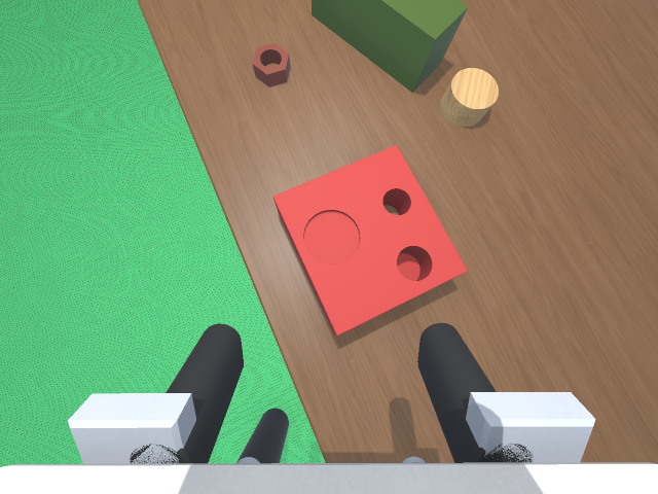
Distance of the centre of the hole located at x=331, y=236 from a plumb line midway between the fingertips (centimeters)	7.4
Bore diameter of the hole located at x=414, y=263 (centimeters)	2.8
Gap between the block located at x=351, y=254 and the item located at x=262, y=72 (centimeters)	12.3
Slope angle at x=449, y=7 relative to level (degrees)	0
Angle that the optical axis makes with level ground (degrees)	77
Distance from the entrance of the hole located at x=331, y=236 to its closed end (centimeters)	0.4
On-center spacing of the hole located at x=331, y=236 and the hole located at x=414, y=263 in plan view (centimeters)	6.7
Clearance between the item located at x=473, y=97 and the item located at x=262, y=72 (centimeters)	15.6
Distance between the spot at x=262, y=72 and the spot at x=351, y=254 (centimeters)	19.8
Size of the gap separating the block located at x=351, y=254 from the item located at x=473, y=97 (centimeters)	8.2
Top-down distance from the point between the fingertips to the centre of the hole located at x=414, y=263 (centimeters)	8.8
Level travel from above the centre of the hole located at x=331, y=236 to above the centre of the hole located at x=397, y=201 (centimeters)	6.0
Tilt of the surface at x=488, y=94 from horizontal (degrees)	0
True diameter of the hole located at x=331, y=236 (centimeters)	4.4
